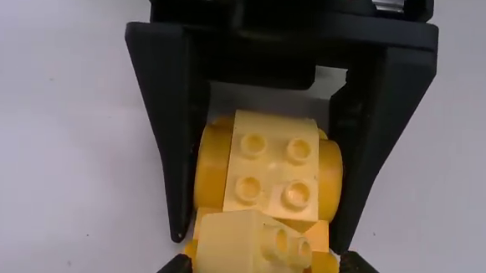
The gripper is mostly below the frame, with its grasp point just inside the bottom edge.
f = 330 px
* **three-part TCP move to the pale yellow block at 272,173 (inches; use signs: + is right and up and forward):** 0.1, 0.6, 1.1
